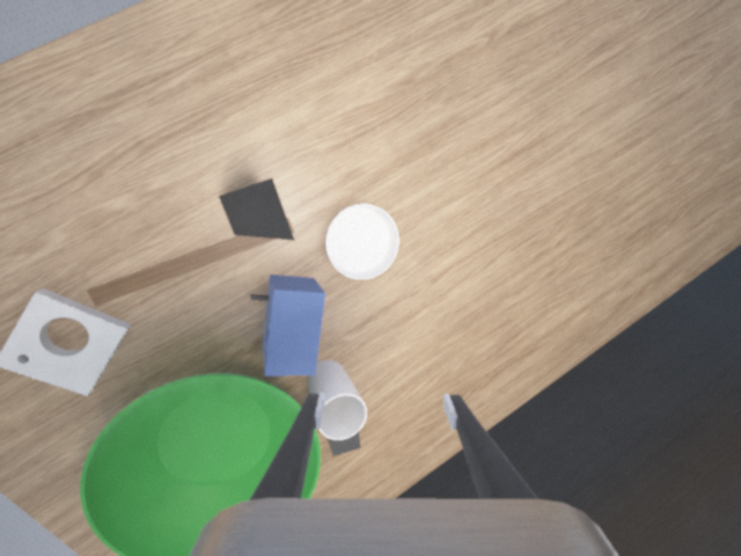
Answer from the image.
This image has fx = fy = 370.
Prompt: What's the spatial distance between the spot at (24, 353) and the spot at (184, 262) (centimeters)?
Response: 16.5

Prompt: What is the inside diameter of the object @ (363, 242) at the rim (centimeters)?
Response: 8.3

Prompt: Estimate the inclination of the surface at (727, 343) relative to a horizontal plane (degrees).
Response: 90

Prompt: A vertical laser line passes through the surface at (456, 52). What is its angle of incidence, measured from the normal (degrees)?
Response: 0

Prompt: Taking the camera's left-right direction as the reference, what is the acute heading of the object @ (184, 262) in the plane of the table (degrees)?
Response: 18

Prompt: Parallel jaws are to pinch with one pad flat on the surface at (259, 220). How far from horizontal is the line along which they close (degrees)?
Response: 16

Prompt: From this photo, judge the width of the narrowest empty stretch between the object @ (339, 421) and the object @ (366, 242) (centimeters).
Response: 11.1

